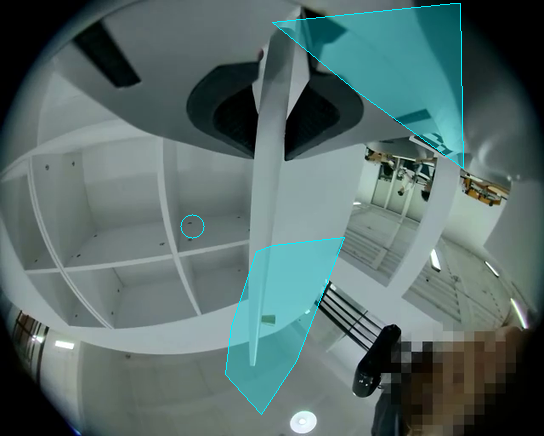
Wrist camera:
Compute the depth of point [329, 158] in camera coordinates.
roughly 0.76 m

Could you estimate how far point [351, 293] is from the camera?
roughly 1.38 m

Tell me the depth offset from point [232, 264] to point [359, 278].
roughly 0.65 m

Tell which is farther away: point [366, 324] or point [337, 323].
point [337, 323]

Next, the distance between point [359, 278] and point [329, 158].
roughly 1.44 m

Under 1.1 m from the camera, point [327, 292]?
no

